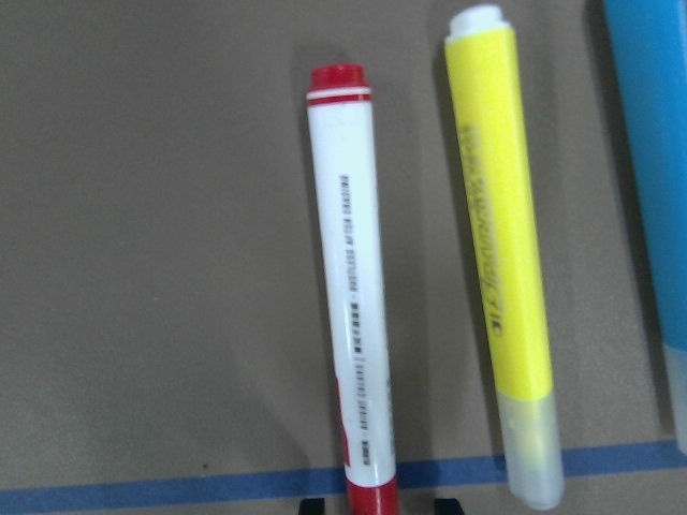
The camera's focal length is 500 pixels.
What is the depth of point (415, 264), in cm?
14.0
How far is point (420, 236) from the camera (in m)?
0.138
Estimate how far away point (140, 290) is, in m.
0.147
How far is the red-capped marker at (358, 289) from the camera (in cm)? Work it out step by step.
True size ≈ 1.4 cm
Edge pixels: (327, 292), (382, 288)
Size in the image = sqrt((382 - 327)^2 + (292 - 288)^2) = 55 px
Depth = focal length * true size / size in the image = 500 * 1.4 / 55 = 12.7 cm
